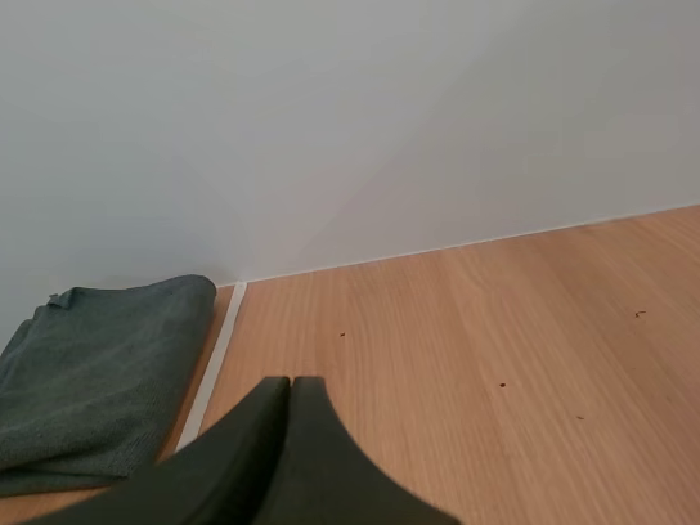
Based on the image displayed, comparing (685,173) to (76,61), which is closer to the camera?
(76,61)

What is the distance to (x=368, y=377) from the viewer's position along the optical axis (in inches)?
13.57

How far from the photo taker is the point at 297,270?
503mm

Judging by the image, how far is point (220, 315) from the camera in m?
0.458

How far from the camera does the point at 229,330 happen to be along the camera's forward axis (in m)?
0.434

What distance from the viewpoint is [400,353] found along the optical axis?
1.185ft

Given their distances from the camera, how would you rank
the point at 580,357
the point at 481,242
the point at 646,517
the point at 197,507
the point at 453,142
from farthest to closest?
the point at 481,242
the point at 453,142
the point at 580,357
the point at 646,517
the point at 197,507

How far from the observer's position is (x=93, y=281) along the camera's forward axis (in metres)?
0.509

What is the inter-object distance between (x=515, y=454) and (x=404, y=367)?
100mm

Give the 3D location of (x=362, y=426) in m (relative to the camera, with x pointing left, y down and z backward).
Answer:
(-0.007, 0.101, -0.306)

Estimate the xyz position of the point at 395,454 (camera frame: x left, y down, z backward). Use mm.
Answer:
(-26, 110, -282)

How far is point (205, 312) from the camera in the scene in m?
0.432

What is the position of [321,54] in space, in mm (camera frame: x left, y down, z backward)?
(23, -167, -403)

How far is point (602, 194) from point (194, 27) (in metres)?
0.383

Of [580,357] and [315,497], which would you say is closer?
[315,497]

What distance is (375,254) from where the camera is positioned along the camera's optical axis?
0.493 meters

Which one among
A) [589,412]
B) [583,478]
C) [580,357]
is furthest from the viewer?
[580,357]

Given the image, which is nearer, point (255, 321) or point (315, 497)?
point (315, 497)

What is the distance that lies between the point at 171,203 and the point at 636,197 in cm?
43.3

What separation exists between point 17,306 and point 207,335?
0.816 feet

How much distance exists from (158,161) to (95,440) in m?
0.247

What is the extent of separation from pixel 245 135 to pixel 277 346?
0.185 meters

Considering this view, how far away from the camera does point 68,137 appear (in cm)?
43.5
